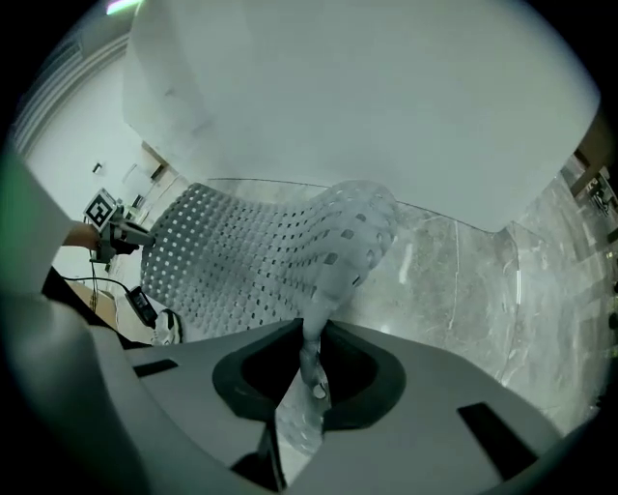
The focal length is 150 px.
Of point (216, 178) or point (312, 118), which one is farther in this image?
point (216, 178)

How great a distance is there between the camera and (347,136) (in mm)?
195

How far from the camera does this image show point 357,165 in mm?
238

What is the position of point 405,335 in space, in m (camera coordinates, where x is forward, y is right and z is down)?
(0.178, 0.141, 0.132)

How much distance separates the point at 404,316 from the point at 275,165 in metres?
0.415

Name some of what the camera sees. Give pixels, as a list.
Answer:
- mat (260, 252)

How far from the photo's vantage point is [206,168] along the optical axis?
491mm

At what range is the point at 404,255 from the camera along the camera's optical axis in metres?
0.221

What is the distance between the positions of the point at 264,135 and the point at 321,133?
133 mm

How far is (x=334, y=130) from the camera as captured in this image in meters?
0.193

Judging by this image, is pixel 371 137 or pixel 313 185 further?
pixel 313 185

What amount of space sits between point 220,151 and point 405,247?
545 millimetres

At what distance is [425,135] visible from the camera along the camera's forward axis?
13.4cm

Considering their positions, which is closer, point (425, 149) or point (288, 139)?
point (425, 149)

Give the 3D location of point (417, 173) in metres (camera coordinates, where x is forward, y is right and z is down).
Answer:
(0.190, 0.172, -0.121)

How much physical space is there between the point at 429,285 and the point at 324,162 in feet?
0.957

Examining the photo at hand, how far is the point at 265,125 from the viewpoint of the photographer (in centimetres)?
22.9

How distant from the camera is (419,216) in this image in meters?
0.239
